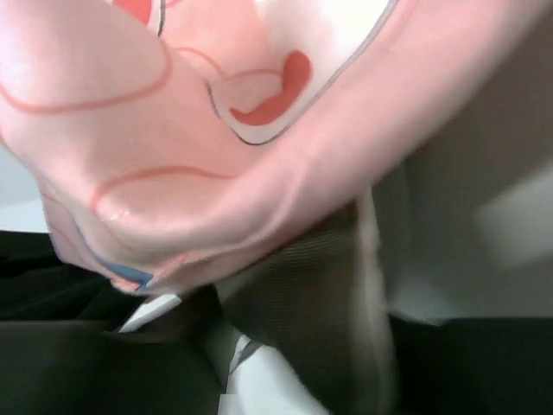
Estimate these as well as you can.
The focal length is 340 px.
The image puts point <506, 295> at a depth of 10 centimeters.
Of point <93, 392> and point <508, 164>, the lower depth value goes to point <93, 392>.
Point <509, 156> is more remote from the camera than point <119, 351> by 5 centimeters.
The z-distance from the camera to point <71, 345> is 3 centimeters.
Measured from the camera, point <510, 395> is 3 centimeters away.
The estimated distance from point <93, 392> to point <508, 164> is 10 centimeters.
